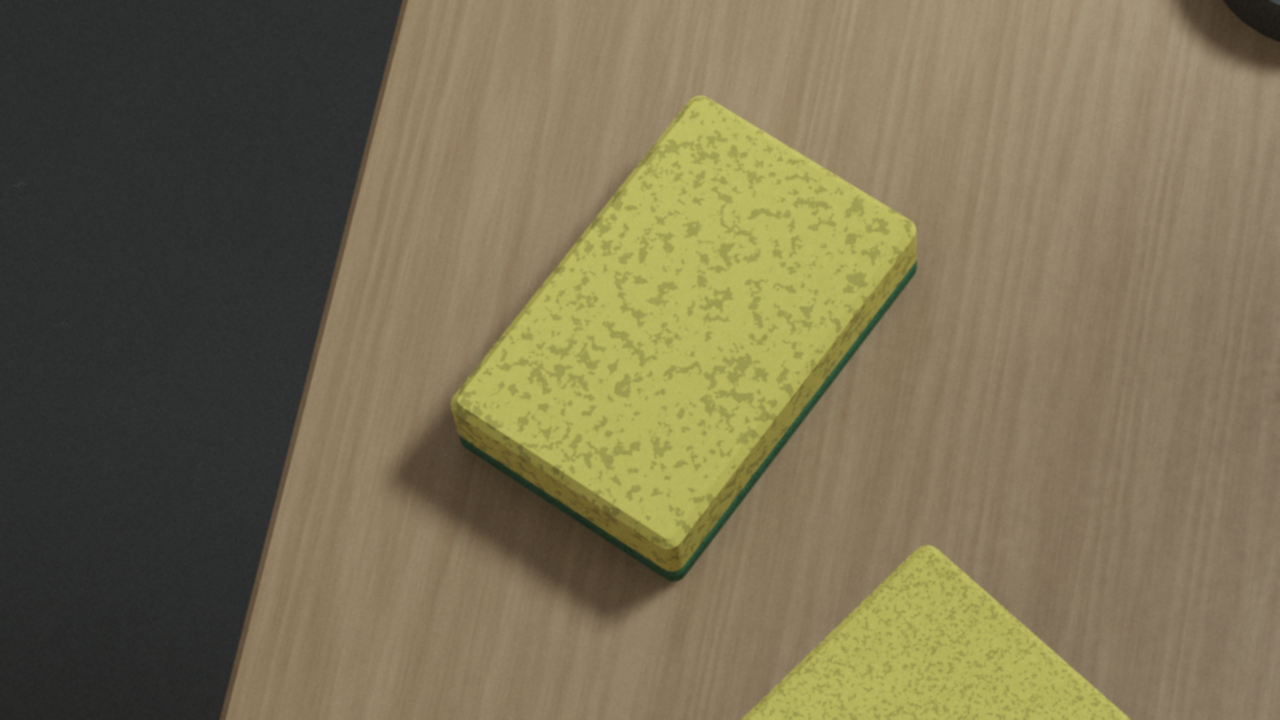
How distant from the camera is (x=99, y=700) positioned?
6.359 ft

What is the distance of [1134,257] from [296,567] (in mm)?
233

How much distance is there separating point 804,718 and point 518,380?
122 mm

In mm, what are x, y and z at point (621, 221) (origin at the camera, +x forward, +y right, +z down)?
(1032, -5, -36)

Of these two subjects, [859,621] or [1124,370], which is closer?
[859,621]

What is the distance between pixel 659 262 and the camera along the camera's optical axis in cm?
102.6

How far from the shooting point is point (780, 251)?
1025 mm

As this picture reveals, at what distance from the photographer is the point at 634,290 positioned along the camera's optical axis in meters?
1.02

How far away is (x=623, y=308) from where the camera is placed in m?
1.02

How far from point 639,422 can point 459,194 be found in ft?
0.32

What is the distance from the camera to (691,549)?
3.305ft

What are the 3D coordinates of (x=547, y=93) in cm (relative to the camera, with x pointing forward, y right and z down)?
(107.8, -2.5, -7.2)

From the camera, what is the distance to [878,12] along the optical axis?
1.08 metres

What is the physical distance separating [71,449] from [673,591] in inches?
40.26

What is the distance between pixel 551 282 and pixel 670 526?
7.5 cm

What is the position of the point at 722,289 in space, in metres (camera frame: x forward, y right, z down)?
(1.022, 0.021, -0.018)

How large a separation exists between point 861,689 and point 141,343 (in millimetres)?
1106

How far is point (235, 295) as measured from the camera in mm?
2025

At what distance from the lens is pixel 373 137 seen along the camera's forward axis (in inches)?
42.38

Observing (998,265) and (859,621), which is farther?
(998,265)
